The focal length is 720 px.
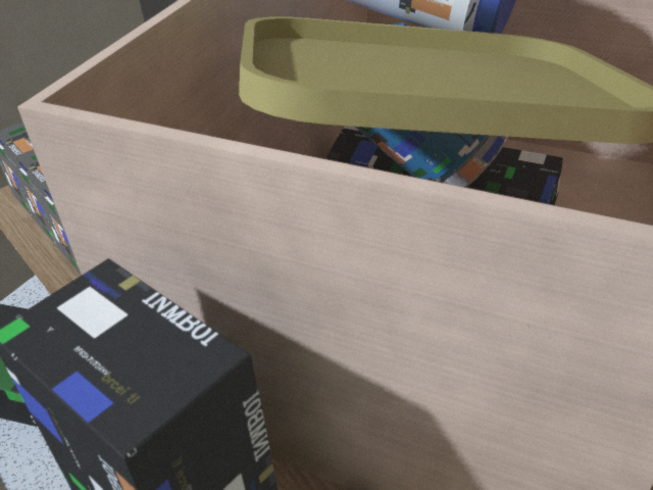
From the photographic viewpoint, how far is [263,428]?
309 mm

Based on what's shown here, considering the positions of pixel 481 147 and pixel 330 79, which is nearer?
pixel 330 79

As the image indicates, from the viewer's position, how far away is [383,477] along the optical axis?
15.47 inches

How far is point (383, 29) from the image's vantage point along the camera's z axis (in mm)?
472

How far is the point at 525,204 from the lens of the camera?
251mm

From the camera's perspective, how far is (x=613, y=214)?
0.59 meters

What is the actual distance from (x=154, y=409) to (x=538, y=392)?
0.508 feet

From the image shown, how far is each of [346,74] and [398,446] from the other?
0.20 metres

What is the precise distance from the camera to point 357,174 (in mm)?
273

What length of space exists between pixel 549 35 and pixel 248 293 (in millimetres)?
399

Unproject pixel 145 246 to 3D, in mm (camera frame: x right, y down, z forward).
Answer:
(-89, 1, 357)

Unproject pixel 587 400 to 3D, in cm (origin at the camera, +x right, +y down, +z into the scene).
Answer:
(10.5, 6.3, 29.0)

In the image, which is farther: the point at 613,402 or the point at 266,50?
the point at 266,50

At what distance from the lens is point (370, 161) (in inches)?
23.38

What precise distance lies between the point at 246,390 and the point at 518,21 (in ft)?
1.48

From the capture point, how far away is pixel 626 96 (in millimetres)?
388

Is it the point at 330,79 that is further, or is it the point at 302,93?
the point at 330,79
